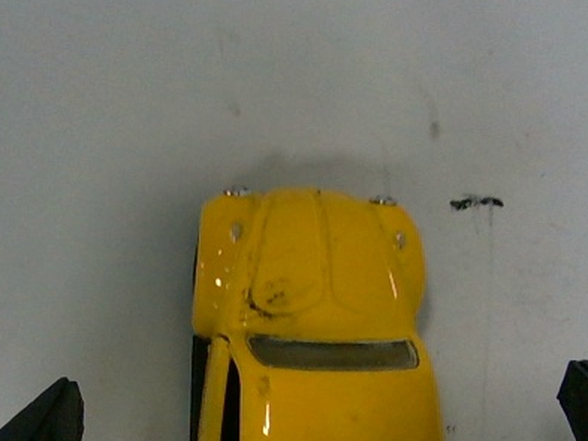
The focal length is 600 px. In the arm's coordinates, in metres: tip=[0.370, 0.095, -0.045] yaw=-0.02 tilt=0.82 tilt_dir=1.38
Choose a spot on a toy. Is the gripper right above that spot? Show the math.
Toy: at (316, 393)
Where the gripper would land: (295, 382)
Gap right in the picture ≈ 0.002 m
Gap up in the picture ≈ -0.002 m
Picture right, in the arm's axes = (cos(yaw), sin(yaw)) = (cos(-0.02), sin(-0.02)) = (1.000, -0.020)
Picture up, in the arm's axes = (-sin(yaw), cos(yaw)) = (0.020, 1.000)
Move = gap right × picture right + gap up × picture up = 0.002 × (1.000, -0.020) + (-0.002) × (0.020, 1.000) = (0.002, -0.002) m
Target = tip + move = (0.370, 0.095) + (0.002, -0.002) = (0.372, 0.093) m
Length of the move = √(0.002² + (-0.002)²) = 0.003 m
Lined up (within 0.02 m)? 0.003 < 0.02, so yes
